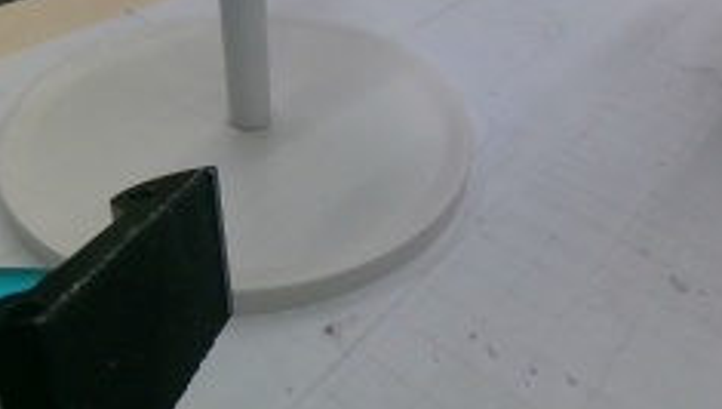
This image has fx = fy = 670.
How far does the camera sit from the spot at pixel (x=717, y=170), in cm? 32.9 cm
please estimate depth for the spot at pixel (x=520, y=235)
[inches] 11.4 in
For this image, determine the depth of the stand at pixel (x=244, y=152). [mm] 306 mm
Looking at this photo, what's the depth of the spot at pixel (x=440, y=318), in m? 0.256 m
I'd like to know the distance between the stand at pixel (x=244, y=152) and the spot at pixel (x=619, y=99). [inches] 8.5 in
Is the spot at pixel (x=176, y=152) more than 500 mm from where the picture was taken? no
